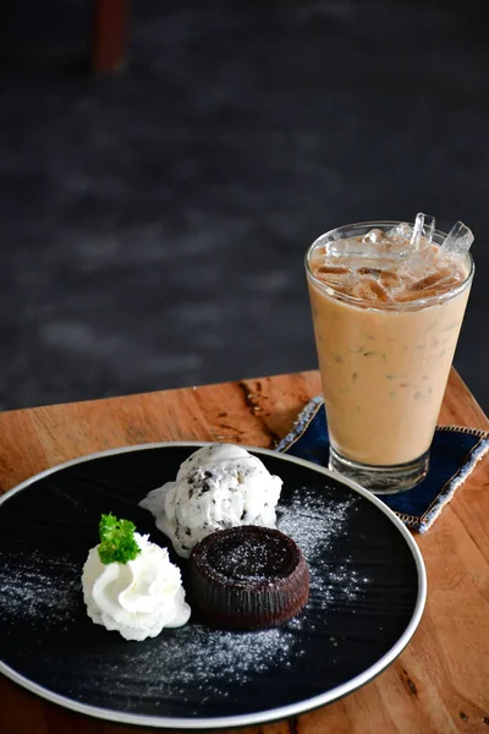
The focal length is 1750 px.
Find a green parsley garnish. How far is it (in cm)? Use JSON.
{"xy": [116, 540], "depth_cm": 86.0}
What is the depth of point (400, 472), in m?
1.021
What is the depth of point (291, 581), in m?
0.861
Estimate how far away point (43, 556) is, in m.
0.911
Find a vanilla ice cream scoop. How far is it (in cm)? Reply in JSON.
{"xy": [214, 496], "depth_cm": 91.0}
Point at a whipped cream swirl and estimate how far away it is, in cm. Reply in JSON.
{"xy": [135, 592], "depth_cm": 85.6}
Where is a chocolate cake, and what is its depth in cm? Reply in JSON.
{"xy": [247, 578], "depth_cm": 86.1}
